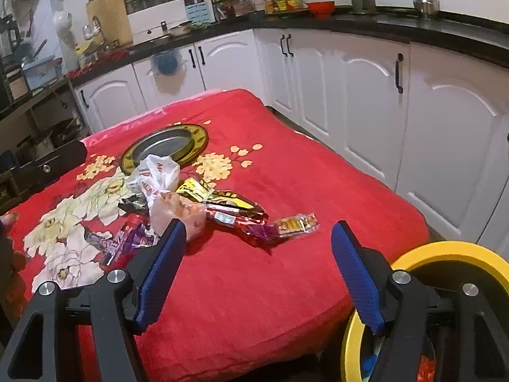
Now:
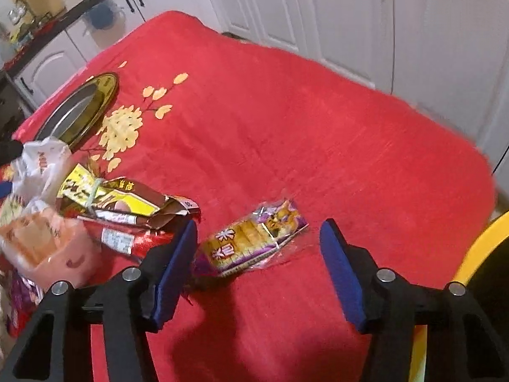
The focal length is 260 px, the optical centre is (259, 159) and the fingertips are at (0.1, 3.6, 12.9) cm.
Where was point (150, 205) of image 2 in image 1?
[249, 204]
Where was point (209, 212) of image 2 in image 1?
[272, 214]
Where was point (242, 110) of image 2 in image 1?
[293, 172]
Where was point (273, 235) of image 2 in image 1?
[304, 226]
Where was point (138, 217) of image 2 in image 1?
[241, 209]
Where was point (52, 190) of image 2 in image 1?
[170, 188]
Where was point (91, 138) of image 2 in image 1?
[188, 167]
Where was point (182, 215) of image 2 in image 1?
[260, 214]
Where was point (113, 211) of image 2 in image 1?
[223, 205]
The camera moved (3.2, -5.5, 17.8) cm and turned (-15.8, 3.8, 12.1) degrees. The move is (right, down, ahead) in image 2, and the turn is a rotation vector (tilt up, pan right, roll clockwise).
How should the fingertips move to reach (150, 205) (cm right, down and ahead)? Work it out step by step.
Match in image 1: (249, 204)
Lens distortion: too large to triangulate
Estimated depth ~ 14.4 cm
Right of the camera ~ -6.5 cm
Down from the camera ~ 2.7 cm
Offset = (right, down, depth) - fingertips = (-6.5, 2.7, 14.4) - (0.1, 3.6, 12.9) = (-6.6, -0.9, 1.5) cm
Between the fingers? no
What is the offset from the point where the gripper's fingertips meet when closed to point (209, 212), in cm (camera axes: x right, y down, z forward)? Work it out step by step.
Match in image 1: (272, 214)
Lens distortion: small
With the camera's turn undone = (272, 214) rotated by (15.8, -3.8, -12.1) degrees = (258, 140)
Disparity in y = 140 - 212 = -72 px
Pixels from centre = 140 - 159 = -19 px
Depth = (focal length * move down - pixels from centre * move ahead) / disparity = (260 * (-5.5) - (-19) * 17.8) / (-72) = (-1430 - (-338.2)) / (-72) = -1091.8 / (-72) = 15.2 cm
Right of the camera ~ -3.0 cm
Down from the camera ~ 3.2 cm
Offset = (right, down, depth) - fingertips = (-3.0, 3.2, 15.2) - (0.1, 3.6, 12.9) = (-3.1, -0.4, 2.3) cm
Between the fingers? no
